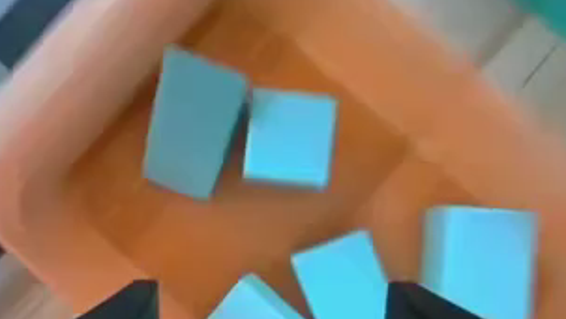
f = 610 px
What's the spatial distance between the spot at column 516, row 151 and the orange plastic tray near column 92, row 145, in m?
0.151 m
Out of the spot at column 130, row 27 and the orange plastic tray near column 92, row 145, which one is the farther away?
The orange plastic tray near column 92, row 145
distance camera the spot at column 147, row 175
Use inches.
9.0 in
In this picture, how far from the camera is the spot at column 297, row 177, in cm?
20.8 cm
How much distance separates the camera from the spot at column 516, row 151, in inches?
7.8 in
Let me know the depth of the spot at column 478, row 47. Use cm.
24.9 cm
